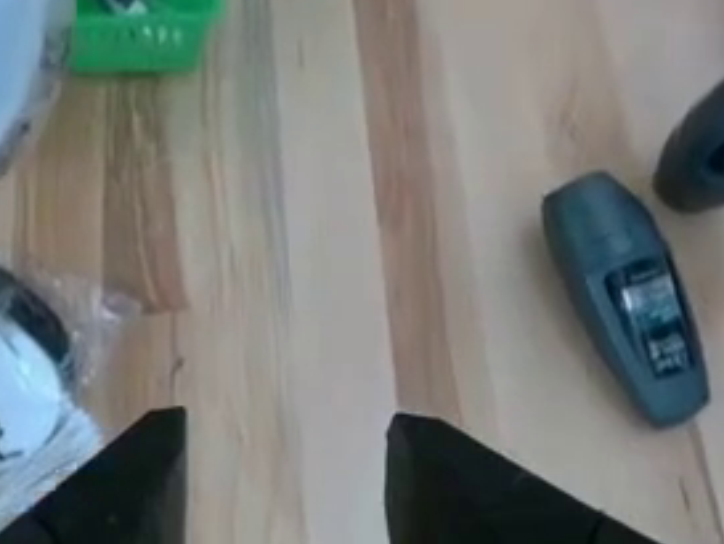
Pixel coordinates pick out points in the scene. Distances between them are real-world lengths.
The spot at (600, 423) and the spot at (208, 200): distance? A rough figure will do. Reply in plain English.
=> A string stretched from the spot at (600, 423) to the spot at (208, 200) would measure 0.21 metres.
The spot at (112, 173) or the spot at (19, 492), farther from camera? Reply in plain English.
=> Between the spot at (112, 173) and the spot at (19, 492), the object deeper in the scene is the spot at (112, 173).
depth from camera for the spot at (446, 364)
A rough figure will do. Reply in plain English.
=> Measured from the camera, the spot at (446, 364) is 0.40 metres away.
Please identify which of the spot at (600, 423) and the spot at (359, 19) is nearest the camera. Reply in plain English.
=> Between the spot at (600, 423) and the spot at (359, 19), the one closer to the camera is the spot at (600, 423).
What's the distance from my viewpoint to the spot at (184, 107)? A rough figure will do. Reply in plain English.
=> The distance from the camera to the spot at (184, 107) is 0.43 metres.
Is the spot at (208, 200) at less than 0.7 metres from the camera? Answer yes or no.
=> Yes.
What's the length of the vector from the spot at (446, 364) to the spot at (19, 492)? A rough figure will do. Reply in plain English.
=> distance from the spot at (446, 364) to the spot at (19, 492) is roughly 0.19 metres
